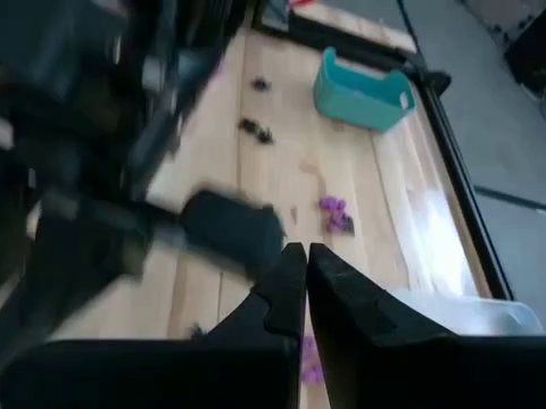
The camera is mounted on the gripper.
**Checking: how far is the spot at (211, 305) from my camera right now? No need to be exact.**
35cm

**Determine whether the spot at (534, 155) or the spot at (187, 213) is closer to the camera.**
the spot at (187, 213)

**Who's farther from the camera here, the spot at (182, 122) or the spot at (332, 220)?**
the spot at (332, 220)

